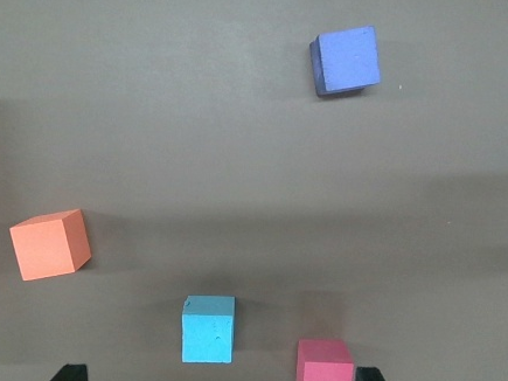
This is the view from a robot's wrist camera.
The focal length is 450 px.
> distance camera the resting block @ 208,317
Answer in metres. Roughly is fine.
0.51
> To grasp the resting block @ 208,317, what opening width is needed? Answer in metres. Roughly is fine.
0.06
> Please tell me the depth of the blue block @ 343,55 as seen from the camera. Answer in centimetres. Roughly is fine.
47
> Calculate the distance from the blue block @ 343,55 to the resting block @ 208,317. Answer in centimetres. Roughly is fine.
32
